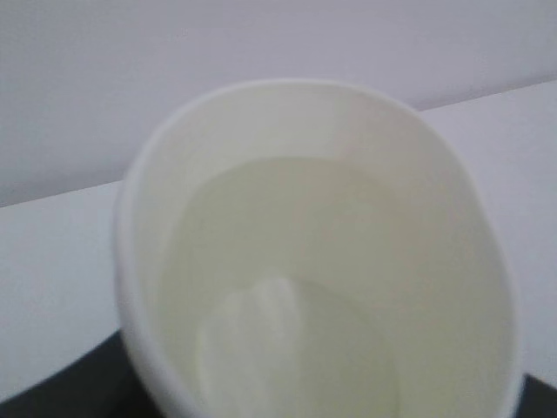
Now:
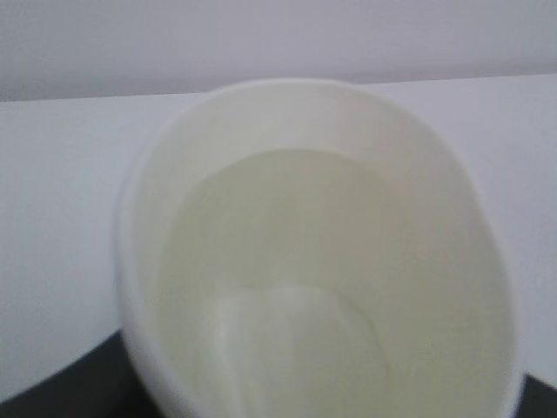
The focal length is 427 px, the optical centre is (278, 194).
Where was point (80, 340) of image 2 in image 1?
out of view
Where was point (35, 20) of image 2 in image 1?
out of view
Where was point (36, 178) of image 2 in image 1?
out of view
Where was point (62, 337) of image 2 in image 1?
out of view
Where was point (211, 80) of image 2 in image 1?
[94, 171]
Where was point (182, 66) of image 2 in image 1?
[60, 165]
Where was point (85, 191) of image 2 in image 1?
out of view
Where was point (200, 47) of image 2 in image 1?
[75, 146]
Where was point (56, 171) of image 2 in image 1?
out of view
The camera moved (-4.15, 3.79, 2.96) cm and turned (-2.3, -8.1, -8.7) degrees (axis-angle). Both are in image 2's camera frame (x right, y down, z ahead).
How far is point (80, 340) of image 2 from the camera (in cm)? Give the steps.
Match in image 1: out of view, so can't triangulate
Estimated depth ~ 16.0 cm
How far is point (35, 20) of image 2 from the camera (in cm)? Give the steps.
Match in image 1: out of view, so can't triangulate
Estimated depth ~ 27.0 cm
